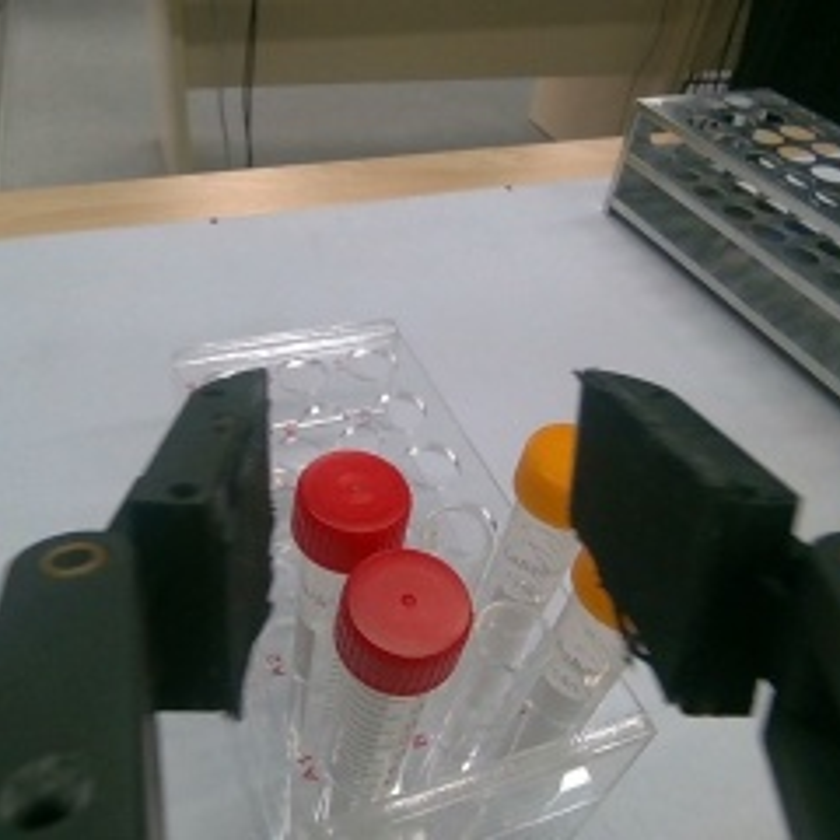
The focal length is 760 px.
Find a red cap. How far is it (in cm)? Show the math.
Pixel: (404, 596)
Opposite edges: (404, 551), (404, 694)
Span in pixels = 694 − 551 = 143 px
Physical span ≈ 2.2 cm
Distance = focal length × physical span / span in pixels = 760 × 2.2 / 143 = 11.7 cm
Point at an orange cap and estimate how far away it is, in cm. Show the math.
Pixel: (544, 467)
Opposite edges: (540, 518), (548, 427)
Span in pixels = √((548 − 540)² + (518 − 427)²) = 91 px
Physical span ≈ 1.9 cm
Distance = focal length × physical span / span in pixels = 760 × 1.9 / 91 = 15.9 cm
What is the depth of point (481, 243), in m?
0.45
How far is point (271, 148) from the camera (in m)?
2.10
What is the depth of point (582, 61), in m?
1.64
